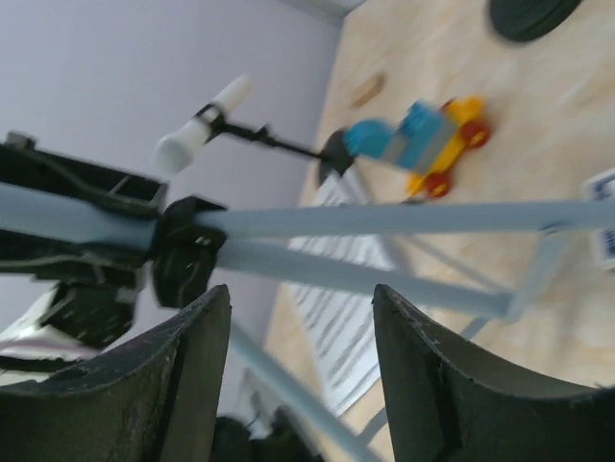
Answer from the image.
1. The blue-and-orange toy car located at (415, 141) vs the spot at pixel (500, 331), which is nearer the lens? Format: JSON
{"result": "spot at pixel (500, 331)"}
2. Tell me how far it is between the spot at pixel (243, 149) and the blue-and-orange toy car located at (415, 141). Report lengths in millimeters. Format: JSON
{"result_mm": 487}
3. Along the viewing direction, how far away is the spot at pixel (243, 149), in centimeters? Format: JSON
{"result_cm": 82.8}
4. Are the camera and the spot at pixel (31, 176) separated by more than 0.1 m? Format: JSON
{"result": true}
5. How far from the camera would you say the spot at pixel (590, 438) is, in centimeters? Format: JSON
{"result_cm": 4.0}
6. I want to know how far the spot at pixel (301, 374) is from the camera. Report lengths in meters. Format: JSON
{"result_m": 0.656}
